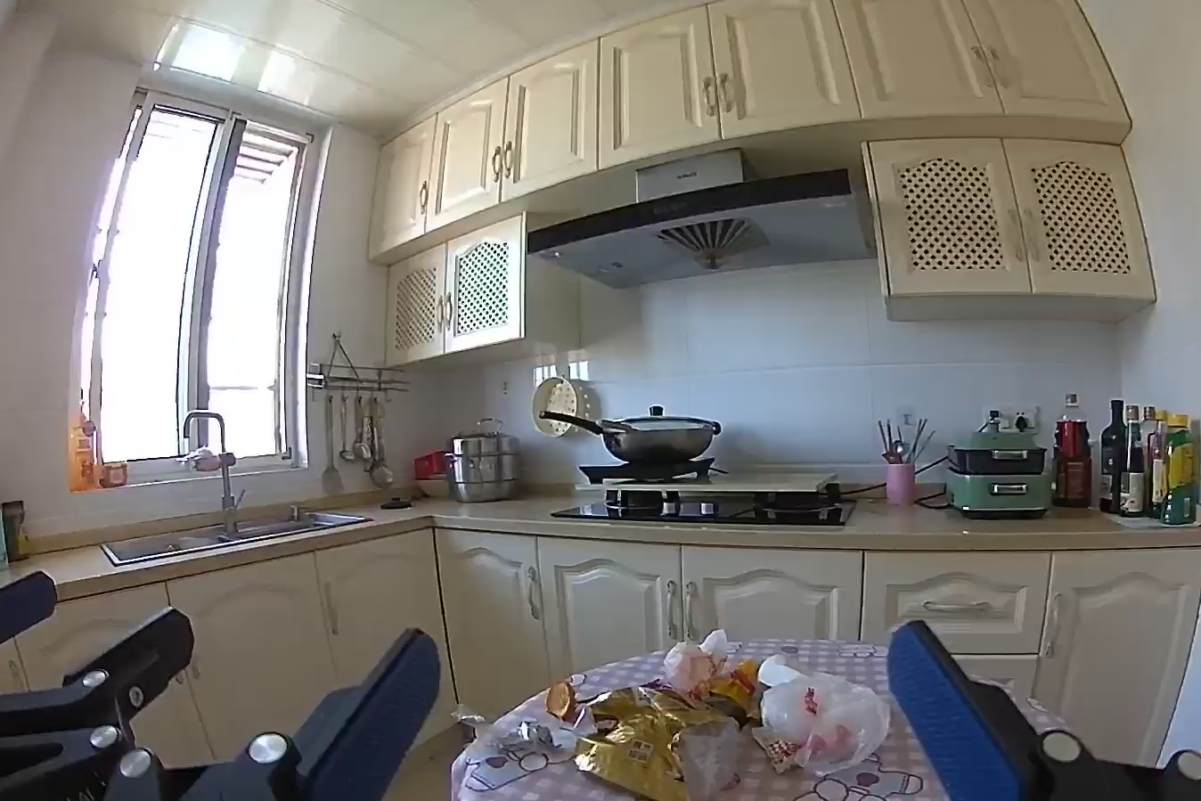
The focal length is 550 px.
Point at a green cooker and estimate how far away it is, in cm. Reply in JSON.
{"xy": [1000, 479], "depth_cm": 102.8}
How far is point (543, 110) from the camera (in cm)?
148.1
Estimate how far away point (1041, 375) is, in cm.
132.8
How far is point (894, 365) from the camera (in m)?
1.530
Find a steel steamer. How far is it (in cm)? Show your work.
Location: (484, 469)
Edges: (446, 460), (518, 460)
Size in the image = 518 - 446 = 72 px
Real size: about 26.3 cm
Distance = focal length * real size / size in the image = 550 * 26.3 / 72 = 200.9 cm
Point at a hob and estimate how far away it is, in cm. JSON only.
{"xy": [706, 509], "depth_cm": 131.0}
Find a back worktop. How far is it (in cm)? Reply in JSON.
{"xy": [925, 528], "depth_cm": 106.0}
